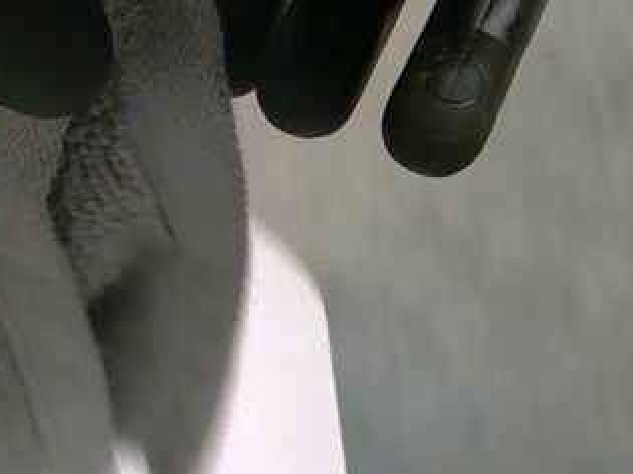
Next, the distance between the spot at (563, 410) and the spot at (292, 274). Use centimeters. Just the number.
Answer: 30.7
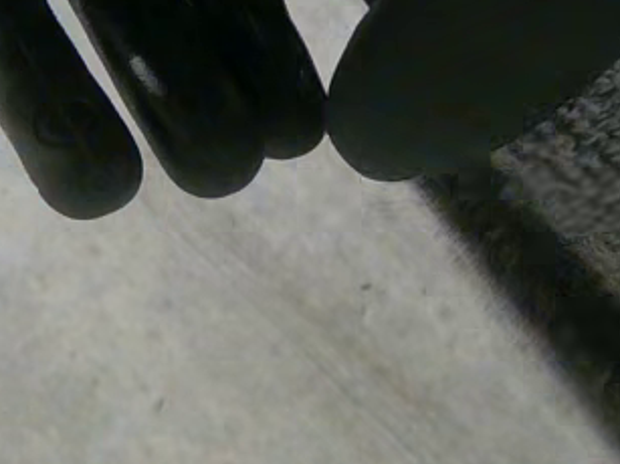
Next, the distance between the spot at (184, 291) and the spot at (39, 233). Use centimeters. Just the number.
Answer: 14.7
